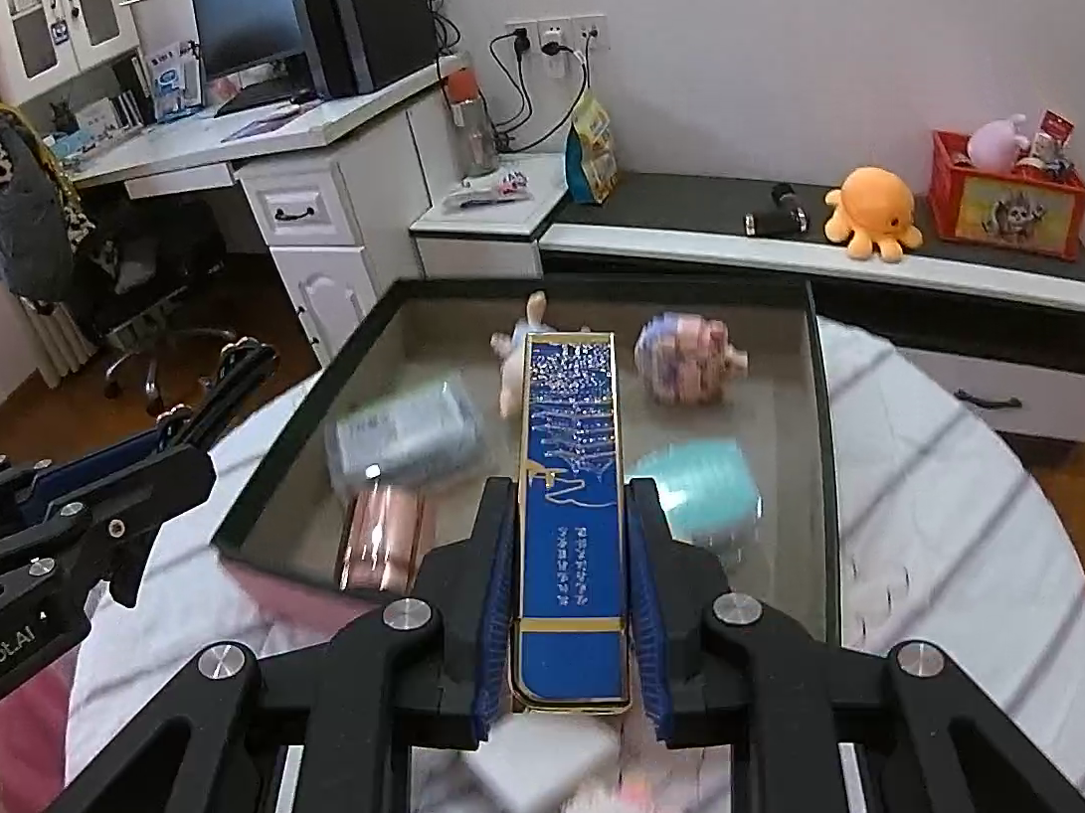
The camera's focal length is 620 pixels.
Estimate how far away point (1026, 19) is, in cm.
86.2
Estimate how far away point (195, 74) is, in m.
1.694
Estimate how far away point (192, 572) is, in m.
0.298
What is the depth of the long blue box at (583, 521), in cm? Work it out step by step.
True size ≈ 1.9 cm
Edges: (519, 521), (624, 521)
Size in the image = 624 − 519 = 105 px
Distance from the camera = focal length × true size / size in the image = 620 × 1.9 / 105 = 11.2 cm
